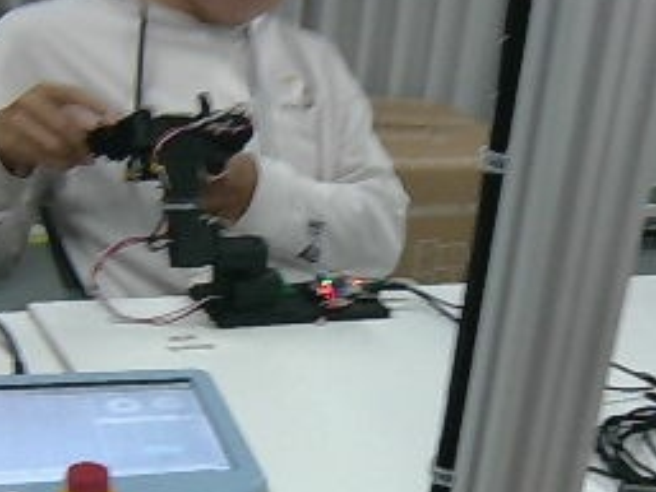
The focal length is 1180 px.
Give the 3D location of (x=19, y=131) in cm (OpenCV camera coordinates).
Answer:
(-25.9, -9.4, 106.5)

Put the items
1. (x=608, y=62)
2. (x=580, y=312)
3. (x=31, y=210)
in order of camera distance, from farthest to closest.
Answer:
(x=31, y=210) > (x=580, y=312) > (x=608, y=62)

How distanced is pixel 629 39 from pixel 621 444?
473mm

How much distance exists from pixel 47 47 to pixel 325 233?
0.989ft

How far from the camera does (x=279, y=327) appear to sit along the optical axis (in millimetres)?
996

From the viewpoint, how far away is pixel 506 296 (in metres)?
0.526

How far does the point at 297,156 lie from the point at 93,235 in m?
0.217

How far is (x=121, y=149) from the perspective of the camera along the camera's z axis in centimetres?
100.5

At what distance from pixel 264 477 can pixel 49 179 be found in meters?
0.483

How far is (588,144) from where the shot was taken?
19.40 inches

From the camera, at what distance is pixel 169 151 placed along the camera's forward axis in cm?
98.2

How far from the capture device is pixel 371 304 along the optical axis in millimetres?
1035

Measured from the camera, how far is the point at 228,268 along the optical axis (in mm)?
1030

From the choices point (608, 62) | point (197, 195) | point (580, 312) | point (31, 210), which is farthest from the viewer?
point (31, 210)

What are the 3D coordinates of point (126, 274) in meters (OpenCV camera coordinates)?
(-0.180, 0.027, 1.102)

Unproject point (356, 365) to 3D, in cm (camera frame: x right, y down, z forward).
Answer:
(2.2, 9.6, 95.1)

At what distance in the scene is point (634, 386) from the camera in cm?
96.7

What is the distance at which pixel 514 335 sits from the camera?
1.731ft

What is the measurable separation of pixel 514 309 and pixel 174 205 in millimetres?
510

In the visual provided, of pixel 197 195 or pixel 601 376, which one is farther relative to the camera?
pixel 197 195

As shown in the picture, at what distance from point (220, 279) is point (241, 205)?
0.391 ft

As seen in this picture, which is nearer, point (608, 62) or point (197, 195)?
point (608, 62)

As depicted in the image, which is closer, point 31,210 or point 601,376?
point 601,376
